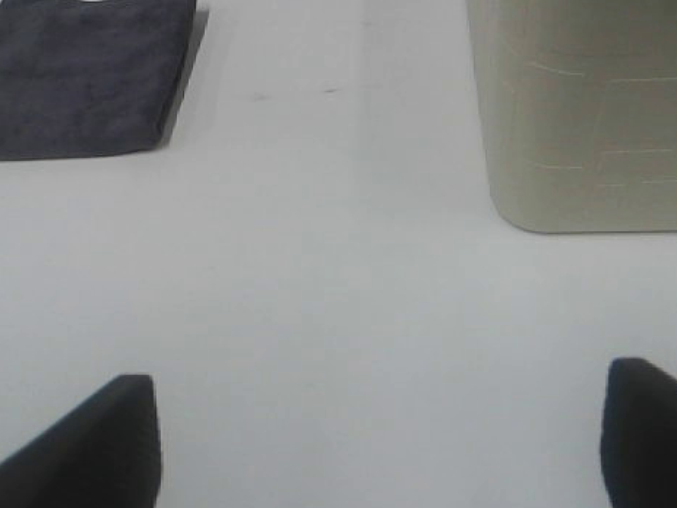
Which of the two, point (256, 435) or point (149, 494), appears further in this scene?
point (256, 435)

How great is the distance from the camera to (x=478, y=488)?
34.6 centimetres

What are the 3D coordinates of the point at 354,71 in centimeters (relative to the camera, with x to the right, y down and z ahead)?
(1.2, -13.6, 53.8)

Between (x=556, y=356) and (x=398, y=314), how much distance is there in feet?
0.286

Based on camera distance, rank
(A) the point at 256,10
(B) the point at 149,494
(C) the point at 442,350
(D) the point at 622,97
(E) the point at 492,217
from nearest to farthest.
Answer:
(B) the point at 149,494 < (D) the point at 622,97 < (C) the point at 442,350 < (E) the point at 492,217 < (A) the point at 256,10

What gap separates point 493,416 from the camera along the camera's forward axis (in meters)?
0.367

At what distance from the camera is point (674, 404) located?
9.7 cm

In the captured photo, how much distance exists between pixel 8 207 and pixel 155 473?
0.404 metres

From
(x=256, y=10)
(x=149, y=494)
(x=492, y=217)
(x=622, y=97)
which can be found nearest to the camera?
(x=149, y=494)

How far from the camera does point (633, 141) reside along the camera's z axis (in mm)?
363

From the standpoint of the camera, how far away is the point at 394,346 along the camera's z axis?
1.299 feet

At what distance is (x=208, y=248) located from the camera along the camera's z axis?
1.464ft

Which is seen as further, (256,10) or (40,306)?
(256,10)

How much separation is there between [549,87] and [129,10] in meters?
0.360

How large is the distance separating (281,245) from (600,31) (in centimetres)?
21.9

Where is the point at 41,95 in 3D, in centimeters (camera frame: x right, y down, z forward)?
(-20.5, -11.0, 51.8)

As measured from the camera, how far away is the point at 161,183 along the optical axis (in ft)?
1.580

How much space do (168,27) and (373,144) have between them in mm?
188

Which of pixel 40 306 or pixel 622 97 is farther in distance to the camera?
pixel 40 306

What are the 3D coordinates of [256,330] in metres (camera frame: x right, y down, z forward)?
(-0.045, 0.042, 0.409)

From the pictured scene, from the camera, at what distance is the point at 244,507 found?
0.351m

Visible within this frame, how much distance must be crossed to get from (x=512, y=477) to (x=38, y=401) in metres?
0.243

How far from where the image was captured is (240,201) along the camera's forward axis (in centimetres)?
46.8
